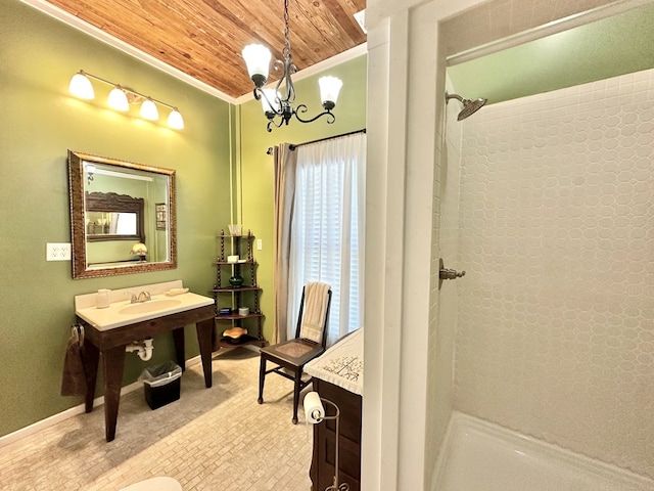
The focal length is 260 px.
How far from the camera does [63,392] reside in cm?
178

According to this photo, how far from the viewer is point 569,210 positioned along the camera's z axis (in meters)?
1.28

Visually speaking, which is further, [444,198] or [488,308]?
[488,308]

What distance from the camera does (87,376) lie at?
1908mm

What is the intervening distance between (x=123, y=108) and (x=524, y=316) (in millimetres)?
3071

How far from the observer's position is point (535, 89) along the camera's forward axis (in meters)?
1.35

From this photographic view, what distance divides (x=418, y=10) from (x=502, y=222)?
1147 mm

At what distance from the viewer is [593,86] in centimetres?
121

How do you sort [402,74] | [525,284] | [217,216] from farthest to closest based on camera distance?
1. [217,216]
2. [525,284]
3. [402,74]

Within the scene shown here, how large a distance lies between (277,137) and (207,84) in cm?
89

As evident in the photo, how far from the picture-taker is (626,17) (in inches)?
46.1

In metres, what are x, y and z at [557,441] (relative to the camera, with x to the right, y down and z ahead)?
(1.18, 1.00, 1.34)

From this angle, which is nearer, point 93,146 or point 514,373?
point 514,373

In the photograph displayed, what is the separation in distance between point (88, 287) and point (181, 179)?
1186 mm

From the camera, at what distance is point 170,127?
242cm

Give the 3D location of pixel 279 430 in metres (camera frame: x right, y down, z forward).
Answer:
(-0.33, 1.28, 1.82)

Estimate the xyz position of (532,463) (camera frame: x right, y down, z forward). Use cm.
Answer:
(103, 109, 131)

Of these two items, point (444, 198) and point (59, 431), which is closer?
point (444, 198)

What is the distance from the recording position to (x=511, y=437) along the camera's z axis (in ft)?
4.65

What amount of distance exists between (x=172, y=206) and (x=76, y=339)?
1.25 metres

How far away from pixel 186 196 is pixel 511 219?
2.70 m

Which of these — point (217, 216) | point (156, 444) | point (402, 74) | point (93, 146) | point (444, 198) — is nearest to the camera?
point (402, 74)

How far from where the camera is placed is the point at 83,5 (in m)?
1.76
